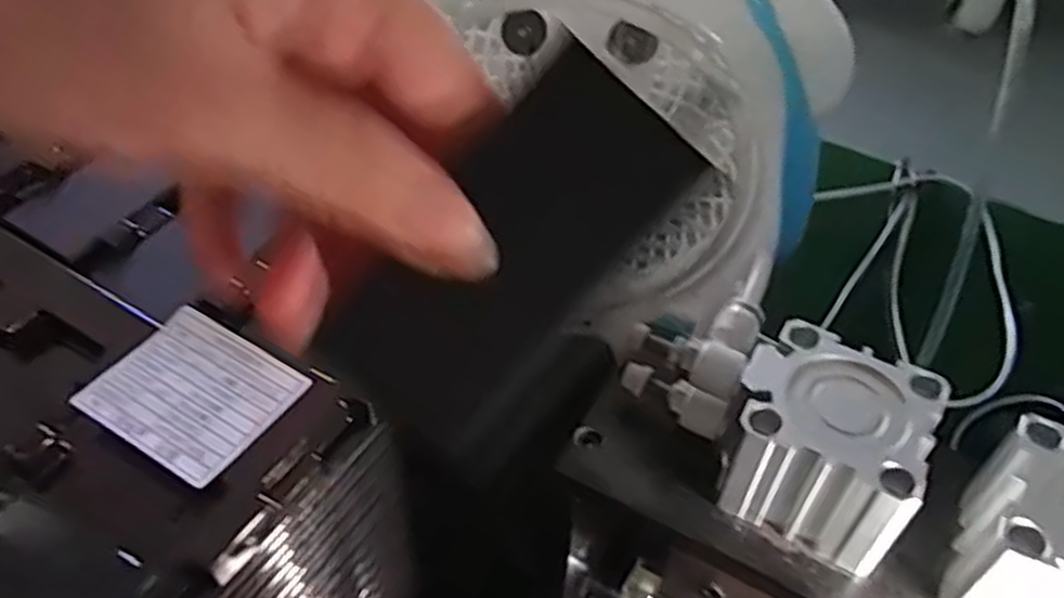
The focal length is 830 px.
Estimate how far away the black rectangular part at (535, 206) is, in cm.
17.1
